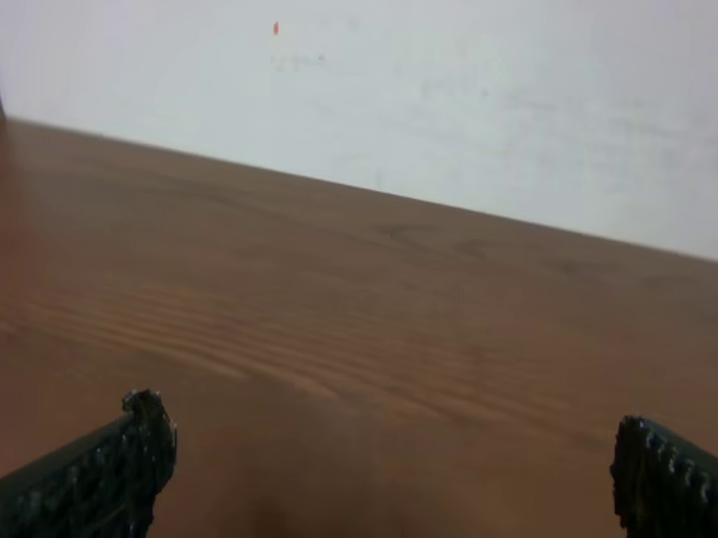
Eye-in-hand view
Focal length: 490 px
Query: camera to pixel (654, 132) distance pls
Answer in a sentence.
Result: Pixel (654, 132) sits about 527 millimetres away.
Query: camera to pixel (222, 29) distance pls
Answer in a sentence.
Result: Pixel (222, 29) sits about 560 millimetres away.
Query: camera to pixel (663, 84) distance pls
Answer in a sentence.
Result: Pixel (663, 84) sits about 502 millimetres away.
